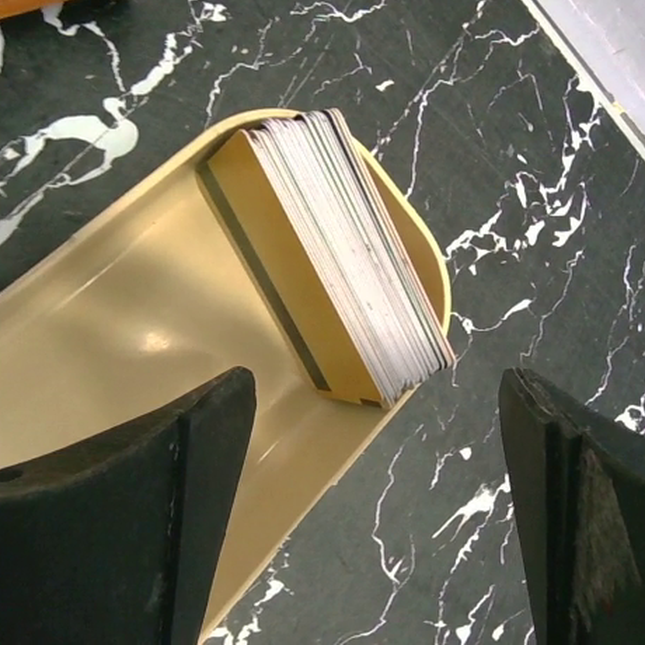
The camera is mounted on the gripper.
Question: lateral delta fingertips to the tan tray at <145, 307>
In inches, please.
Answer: About 3.0 inches to the left.

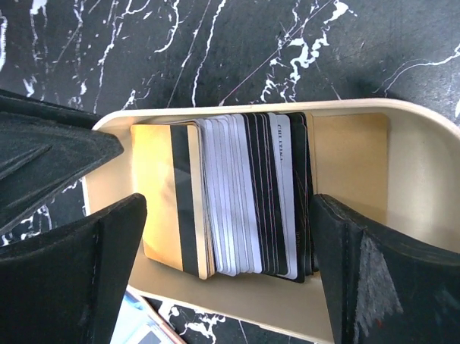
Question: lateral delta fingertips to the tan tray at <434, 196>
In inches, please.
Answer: About 3.7 inches to the right.

